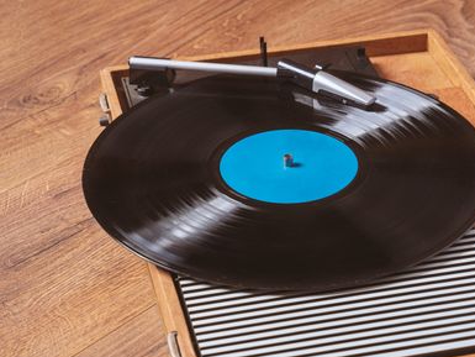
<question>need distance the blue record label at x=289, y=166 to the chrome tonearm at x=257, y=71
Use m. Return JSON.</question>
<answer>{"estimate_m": 0.14}</answer>
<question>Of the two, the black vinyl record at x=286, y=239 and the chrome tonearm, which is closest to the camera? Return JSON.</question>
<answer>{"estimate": "black vinyl record"}</answer>
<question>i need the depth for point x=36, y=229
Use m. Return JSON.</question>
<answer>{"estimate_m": 1.30}</answer>
